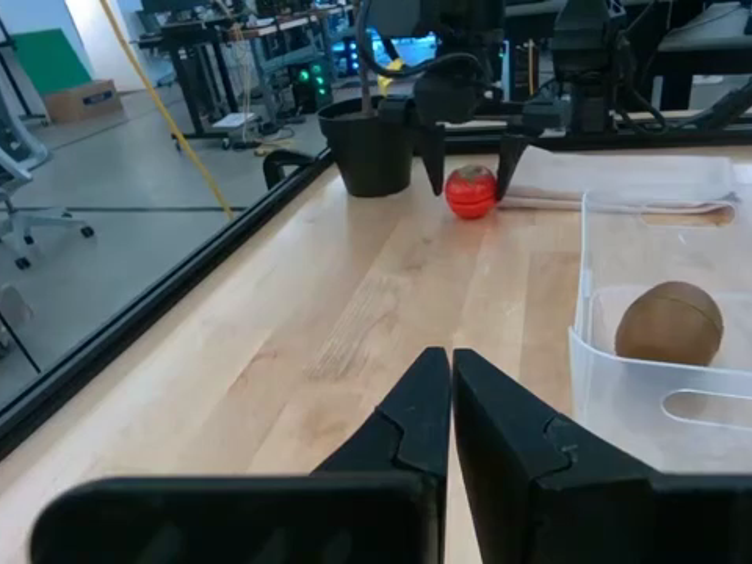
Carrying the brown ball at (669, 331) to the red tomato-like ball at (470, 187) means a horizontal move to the left in the frame.
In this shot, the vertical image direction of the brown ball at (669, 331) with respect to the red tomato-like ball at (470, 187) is down.
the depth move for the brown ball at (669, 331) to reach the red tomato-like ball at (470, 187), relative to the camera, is farther
